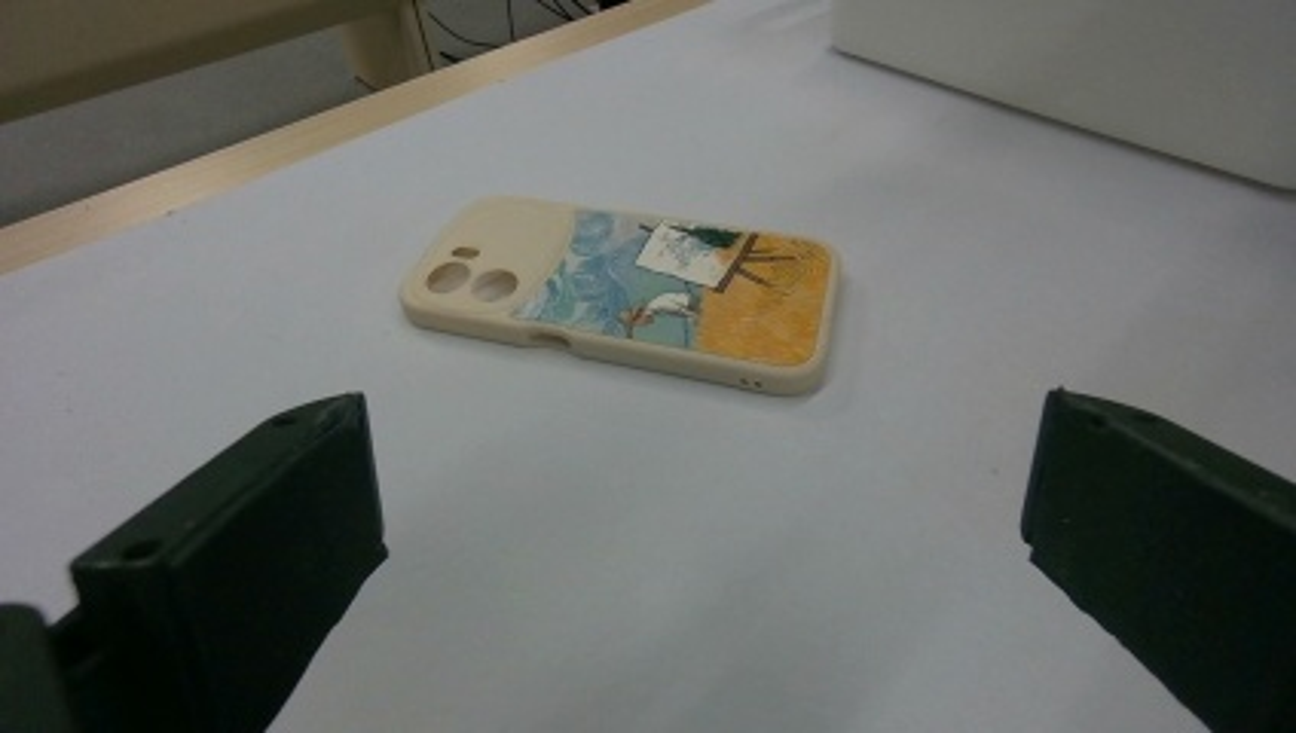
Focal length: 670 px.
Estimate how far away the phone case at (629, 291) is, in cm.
27.1
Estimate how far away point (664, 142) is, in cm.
35.9
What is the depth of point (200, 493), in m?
0.068
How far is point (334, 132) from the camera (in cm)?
42.0
